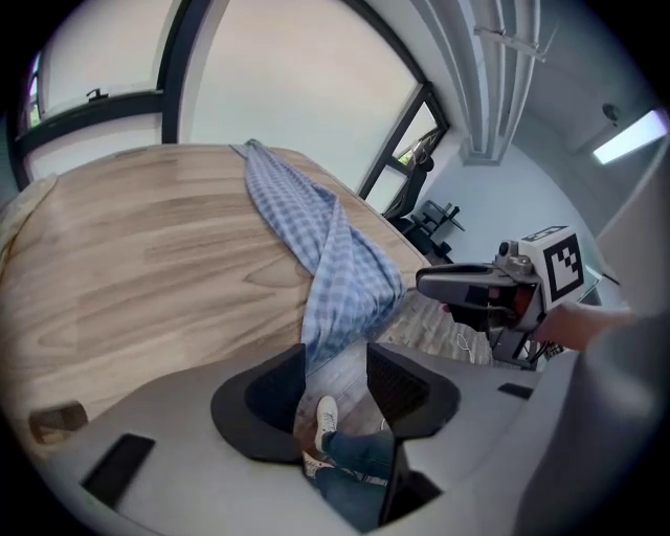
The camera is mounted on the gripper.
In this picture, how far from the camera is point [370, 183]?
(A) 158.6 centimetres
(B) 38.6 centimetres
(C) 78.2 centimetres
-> A
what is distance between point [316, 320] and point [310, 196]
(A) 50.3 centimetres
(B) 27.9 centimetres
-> B
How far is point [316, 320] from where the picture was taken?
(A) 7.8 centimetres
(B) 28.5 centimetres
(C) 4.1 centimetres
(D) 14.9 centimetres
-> D
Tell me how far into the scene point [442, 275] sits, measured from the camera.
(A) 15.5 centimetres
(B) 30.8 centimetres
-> A
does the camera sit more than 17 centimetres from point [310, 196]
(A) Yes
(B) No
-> A
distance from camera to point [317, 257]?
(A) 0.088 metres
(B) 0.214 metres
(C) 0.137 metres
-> B
